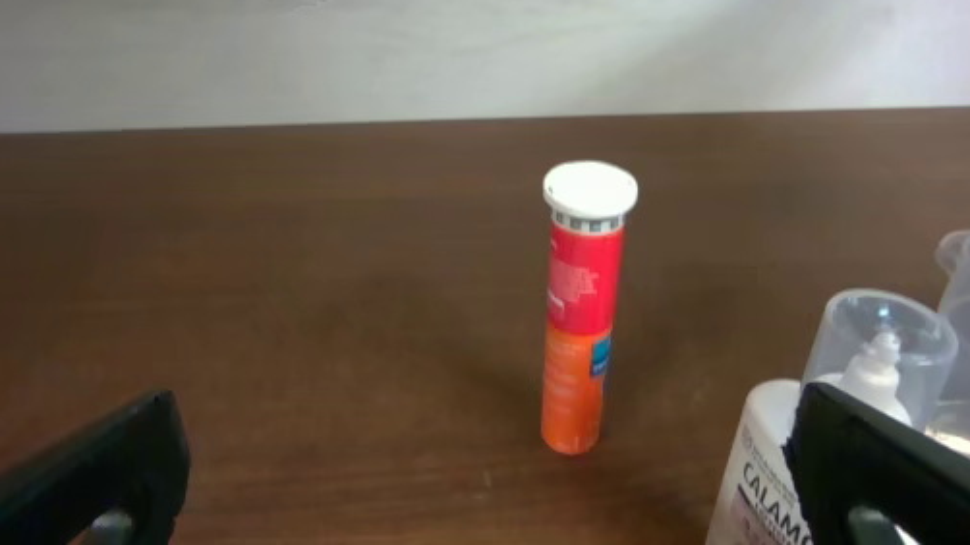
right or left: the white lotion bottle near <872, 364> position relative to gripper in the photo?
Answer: right
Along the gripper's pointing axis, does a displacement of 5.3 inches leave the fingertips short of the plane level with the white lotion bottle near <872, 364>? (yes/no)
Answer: No.
